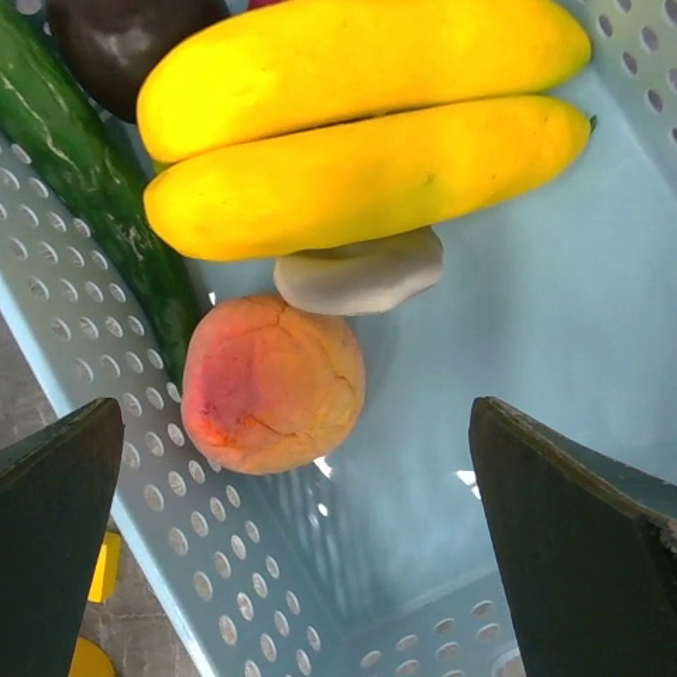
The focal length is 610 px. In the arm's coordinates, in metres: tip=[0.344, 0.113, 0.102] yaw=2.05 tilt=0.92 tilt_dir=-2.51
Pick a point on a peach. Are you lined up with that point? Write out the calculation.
Peach: at (272, 370)
Where the gripper would land if it went straight down: (321, 397)
Gap right in the picture: about -0.014 m
Gap up in the picture: about 0.008 m
Picture right, in the arm's axes = (cos(yaw), sin(yaw)) = (cos(2.05), sin(2.05)) = (-0.461, 0.887)
Picture up, in the arm's axes = (-sin(yaw), cos(yaw)) = (-0.887, -0.461)
Move = gap right * picture right + gap up * picture up = -0.014 * (-0.461, 0.887) + 0.008 * (-0.887, -0.461) = (-0.001, -0.016) m
Goal = tip + move = (0.344, 0.113) + (-0.001, -0.016) = (0.343, 0.097) m
Distance to move = sqrt((-0.001)^2 + (-0.016)^2) = 0.016 m
Lined up (within 0.02 m)? 0.016 < 0.02, so yes
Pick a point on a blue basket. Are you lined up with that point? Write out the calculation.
Blue basket: at (663, 302)
Where the gripper would land if it went straight down: (321, 397)
Gap right in the picture: about 0.115 m
Gap up in the picture: about 0.030 m
Picture right, in the arm's axes = (cos(yaw), sin(yaw)) = (cos(2.05), sin(2.05)) = (-0.461, 0.887)
Picture up, in the arm's axes = (-sin(yaw), cos(yaw)) = (-0.887, -0.461)
Move = gap right * picture right + gap up * picture up = 0.115 * (-0.461, 0.887) + 0.030 * (-0.887, -0.461) = (-0.080, 0.088) m
Goal = tip + move = (0.344, 0.113) + (-0.080, 0.088) = (0.264, 0.201) m
Distance to move = sqrt((-0.080)^2 + 0.088^2) = 0.119 m
Lined up (within 0.02 m)? 0.119 >= 0.02, so no
